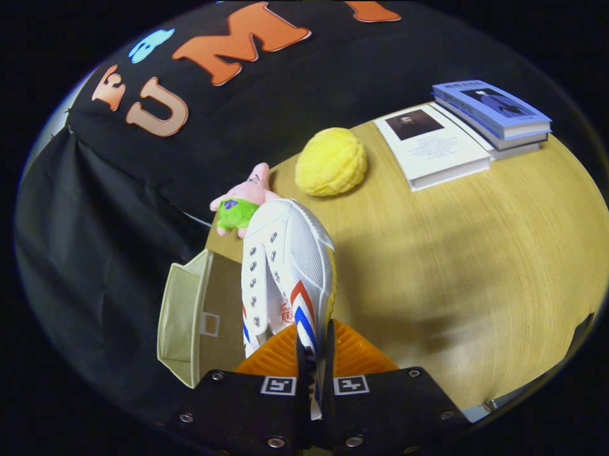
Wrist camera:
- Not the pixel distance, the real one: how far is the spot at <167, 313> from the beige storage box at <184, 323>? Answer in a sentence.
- I'd say 5cm.
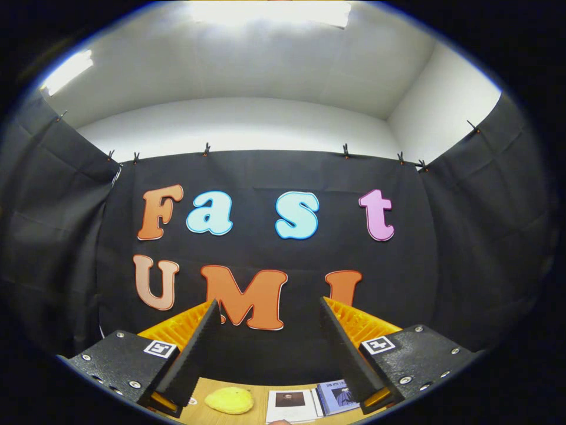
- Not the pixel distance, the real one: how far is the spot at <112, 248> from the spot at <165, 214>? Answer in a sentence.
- I'd say 43cm.
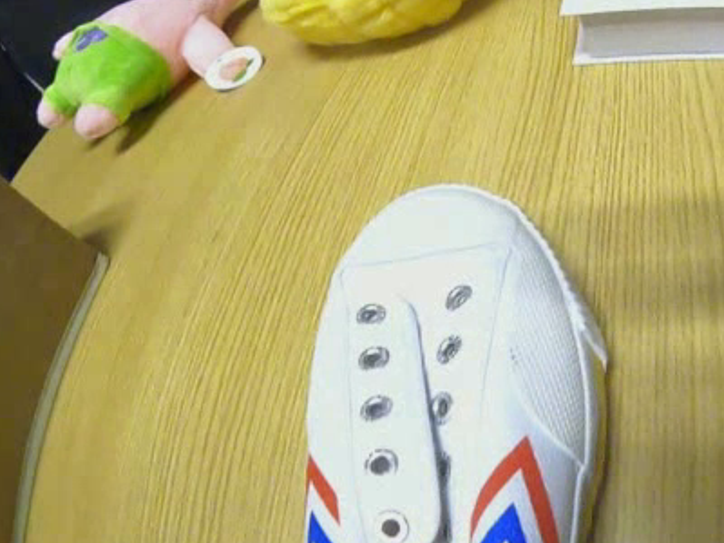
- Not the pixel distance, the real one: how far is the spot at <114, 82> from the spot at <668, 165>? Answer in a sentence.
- I'd say 44cm.
